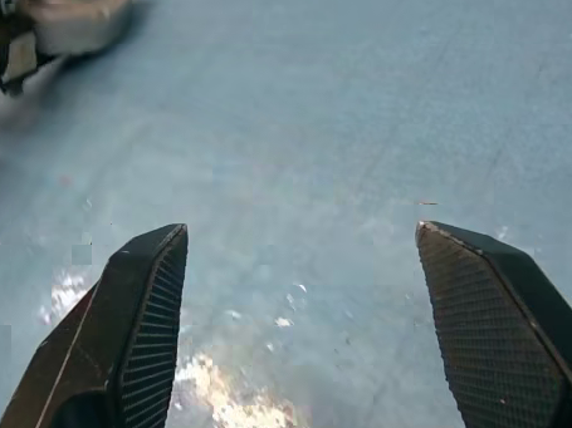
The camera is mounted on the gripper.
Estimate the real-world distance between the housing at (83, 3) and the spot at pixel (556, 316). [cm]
That's roughly 29.1 cm.
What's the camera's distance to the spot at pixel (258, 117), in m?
About 0.235 m.
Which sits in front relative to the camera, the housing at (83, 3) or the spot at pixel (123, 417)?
The spot at pixel (123, 417) is nearer the lens.
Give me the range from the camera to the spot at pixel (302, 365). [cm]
15.9 cm from the camera.
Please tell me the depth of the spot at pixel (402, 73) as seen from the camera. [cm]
About 22.2 cm.
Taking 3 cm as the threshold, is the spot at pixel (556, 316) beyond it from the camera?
yes
